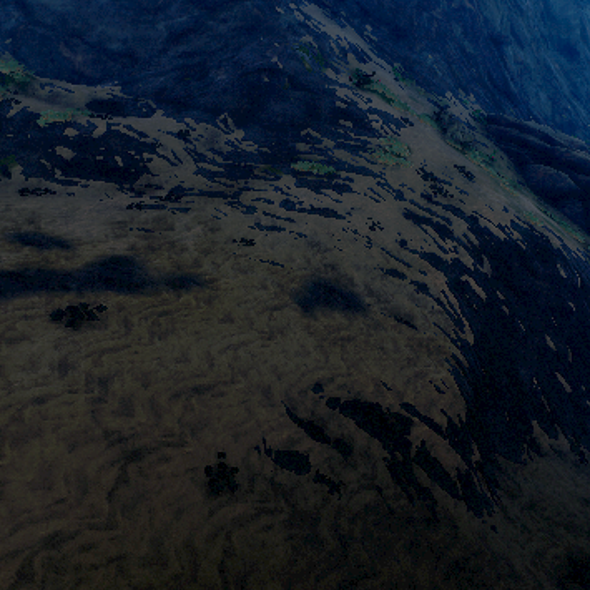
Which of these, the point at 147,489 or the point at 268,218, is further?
the point at 268,218

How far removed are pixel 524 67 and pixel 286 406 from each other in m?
38.3

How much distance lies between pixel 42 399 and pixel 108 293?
298 centimetres

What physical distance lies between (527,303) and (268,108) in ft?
37.7

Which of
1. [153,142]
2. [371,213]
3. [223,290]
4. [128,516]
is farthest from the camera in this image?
[153,142]

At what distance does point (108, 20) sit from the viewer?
25.5m

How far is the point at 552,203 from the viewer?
24.2 meters

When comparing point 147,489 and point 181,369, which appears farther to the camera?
point 181,369

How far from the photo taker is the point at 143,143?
16.9 metres

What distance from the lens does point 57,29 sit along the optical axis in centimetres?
2517

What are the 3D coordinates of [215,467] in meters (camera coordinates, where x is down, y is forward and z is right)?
(2.15, 6.34, -0.98)

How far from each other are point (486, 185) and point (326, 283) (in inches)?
406

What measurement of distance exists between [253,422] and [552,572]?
5045 mm

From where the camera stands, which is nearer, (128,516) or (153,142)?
(128,516)

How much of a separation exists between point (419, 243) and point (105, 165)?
357 inches

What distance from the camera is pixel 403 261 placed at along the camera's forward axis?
1267 cm

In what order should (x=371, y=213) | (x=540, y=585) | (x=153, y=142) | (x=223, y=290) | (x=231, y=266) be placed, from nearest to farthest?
(x=540, y=585), (x=223, y=290), (x=231, y=266), (x=371, y=213), (x=153, y=142)

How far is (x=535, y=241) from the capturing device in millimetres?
16636

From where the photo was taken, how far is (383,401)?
841 cm

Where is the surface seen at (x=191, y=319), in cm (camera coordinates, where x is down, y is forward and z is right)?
(46, 880, -168)

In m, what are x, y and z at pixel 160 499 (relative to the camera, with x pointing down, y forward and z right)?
(2.28, 5.67, -1.49)

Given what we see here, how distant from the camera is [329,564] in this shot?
5875 millimetres

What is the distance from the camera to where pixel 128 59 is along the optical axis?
974 inches
